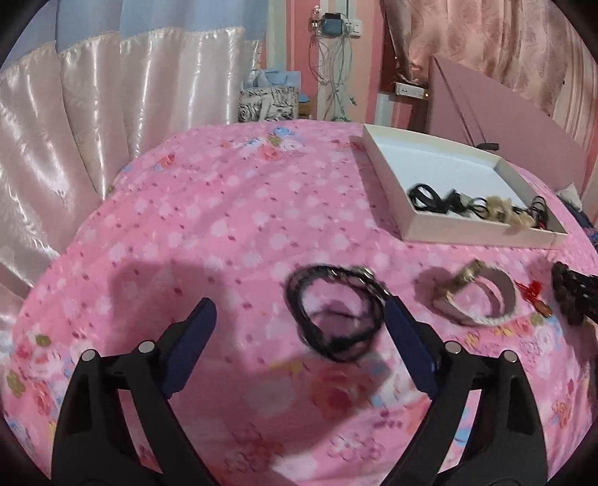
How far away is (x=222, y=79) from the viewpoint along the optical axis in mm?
433

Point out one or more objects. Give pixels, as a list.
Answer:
- black braided bracelet [329, 270]
- white strap [501, 287]

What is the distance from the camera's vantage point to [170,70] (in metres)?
0.312

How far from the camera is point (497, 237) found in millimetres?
178

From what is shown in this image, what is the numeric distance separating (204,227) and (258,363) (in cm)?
12.4

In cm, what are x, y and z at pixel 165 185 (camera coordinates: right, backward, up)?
(-15.8, -23.7, 6.3)

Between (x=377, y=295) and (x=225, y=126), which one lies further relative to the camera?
(x=225, y=126)

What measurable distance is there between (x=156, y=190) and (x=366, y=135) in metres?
0.300

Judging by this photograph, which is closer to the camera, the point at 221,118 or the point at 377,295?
the point at 377,295

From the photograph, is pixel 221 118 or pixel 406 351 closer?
pixel 406 351

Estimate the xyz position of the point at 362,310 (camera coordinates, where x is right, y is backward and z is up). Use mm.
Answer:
(43, -145, -48)

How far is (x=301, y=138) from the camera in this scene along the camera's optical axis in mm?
344

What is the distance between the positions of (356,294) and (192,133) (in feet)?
1.363

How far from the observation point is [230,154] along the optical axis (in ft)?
0.955

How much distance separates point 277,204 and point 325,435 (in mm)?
194

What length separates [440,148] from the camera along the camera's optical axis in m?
0.341

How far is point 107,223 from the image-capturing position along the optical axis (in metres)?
0.186

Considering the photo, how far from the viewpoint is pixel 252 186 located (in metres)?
0.242
